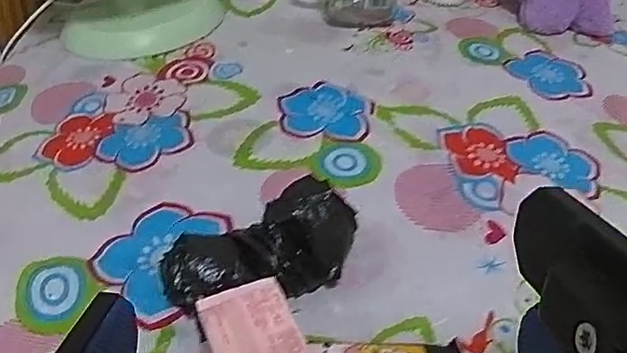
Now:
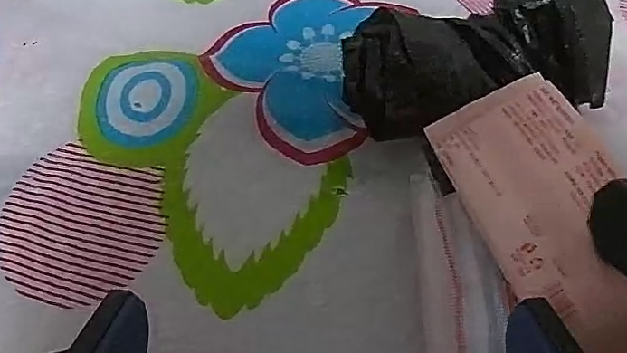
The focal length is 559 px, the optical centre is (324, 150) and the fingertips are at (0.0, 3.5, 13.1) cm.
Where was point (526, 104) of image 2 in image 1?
[258, 295]
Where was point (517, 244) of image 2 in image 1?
out of view
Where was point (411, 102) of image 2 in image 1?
[200, 292]
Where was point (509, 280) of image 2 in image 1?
out of view
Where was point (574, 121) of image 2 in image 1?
[283, 307]
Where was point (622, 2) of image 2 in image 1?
[396, 181]
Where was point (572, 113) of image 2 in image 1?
[284, 302]
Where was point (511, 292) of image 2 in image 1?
out of view
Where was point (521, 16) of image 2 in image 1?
[275, 228]
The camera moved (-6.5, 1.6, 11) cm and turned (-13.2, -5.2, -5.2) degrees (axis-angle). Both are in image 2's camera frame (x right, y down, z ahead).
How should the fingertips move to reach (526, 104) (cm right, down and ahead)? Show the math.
Match in image 1: (258, 295)
Lens distortion: small
Corrected for the turn = (258, 295) rotated by (13.2, 5.2, 5.2) degrees = (304, 159)
Shift in x = 304 − 526 = -222 px
Pixels from centre = 304 − 324 = -20 px
Depth = (focal length × move right − pixels from centre × move ahead) / shift = (559 × (-6.5) − (-20) × 11) / (-222) = (-3633.5 − (-220)) / (-222) = -3413.5 / (-222) = 15.4 cm
Right of the camera ≈ 5.8 cm
Down from the camera ≈ -1.3 cm
Offset = (right, down, depth) − fingertips = (5.8, -1.3, 15.4) − (0.0, 3.5, 13.1) = (5.8, -4.8, 2.3) cm
Between the fingers? no
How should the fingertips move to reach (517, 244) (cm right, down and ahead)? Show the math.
Match in image 1: out of view, so can't triangulate
Depth ≈ 12.6 cm
Right of the camera ≈ 4.6 cm
Down from the camera ≈ 2.2 cm
Offset = (right, down, depth) − fingertips = (4.6, 2.2, 12.6) − (0.0, 3.5, 13.1) = (4.6, -1.3, -0.5) cm
Between the fingers? maybe
